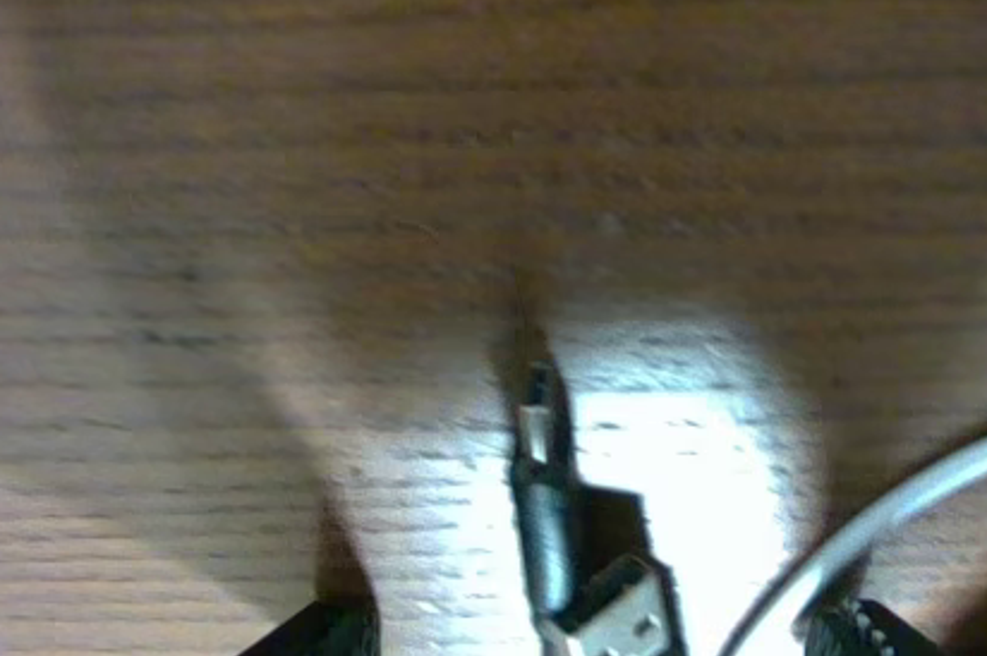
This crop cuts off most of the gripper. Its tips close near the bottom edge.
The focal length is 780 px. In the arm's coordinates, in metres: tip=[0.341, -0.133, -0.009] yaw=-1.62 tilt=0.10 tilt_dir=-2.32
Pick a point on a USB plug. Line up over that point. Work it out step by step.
USB plug: at (621, 628)
Spot straight below the gripper: (589, 644)
Offset right in the image ≈ 0.004 m
Offset up in the image ≈ 0.008 m
Image right, in the arm's axes = (cos(yaw), sin(yaw)) = (cos(-1.62), sin(-1.62)) = (-0.049, -0.999)
Image up, in the arm's axes = (-sin(yaw), cos(yaw)) = (0.999, -0.049)
Move = offset right * image right + offset up * image up = 0.004 * (-0.049, -0.999) + 0.008 * (0.999, -0.049) = (0.008, -0.004) m
Goal = tip + move = (0.341, -0.133) + (0.008, -0.004) = (0.349, -0.137) m
Distance to move = sqrt(0.008^2 + (-0.004)^2) = 0.009 m
Lined up before the move (within 0.02 m)? 0.009 < 0.02, so yes
